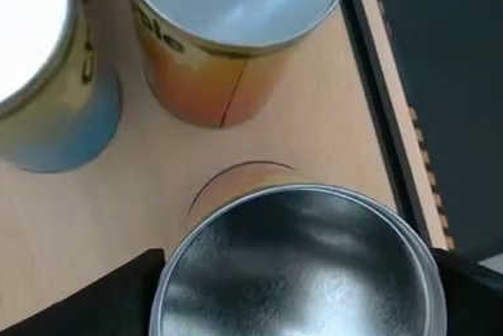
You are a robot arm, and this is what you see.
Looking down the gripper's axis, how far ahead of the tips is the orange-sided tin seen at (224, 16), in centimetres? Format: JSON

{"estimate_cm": 2.4}

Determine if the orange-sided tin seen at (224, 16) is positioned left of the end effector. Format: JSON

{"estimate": true}

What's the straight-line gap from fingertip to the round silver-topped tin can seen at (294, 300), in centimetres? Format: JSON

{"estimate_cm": 1.8}

